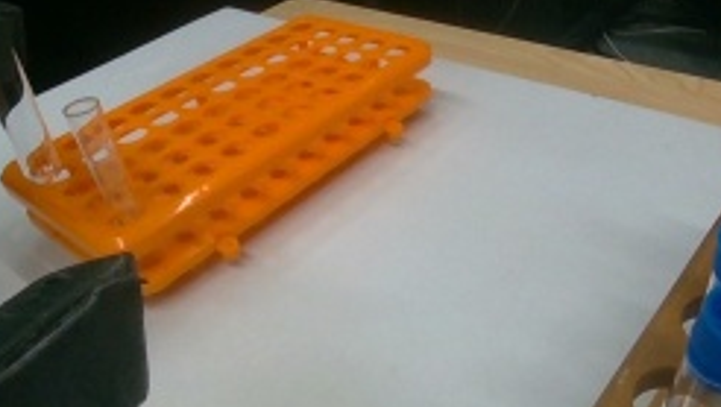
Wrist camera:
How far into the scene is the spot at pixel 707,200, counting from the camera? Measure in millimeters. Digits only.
328

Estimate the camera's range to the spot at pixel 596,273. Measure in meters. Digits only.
0.298

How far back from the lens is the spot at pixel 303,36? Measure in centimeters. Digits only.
45.8

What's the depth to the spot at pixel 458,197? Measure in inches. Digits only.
14.2

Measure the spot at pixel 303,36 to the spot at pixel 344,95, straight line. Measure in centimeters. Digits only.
10.2

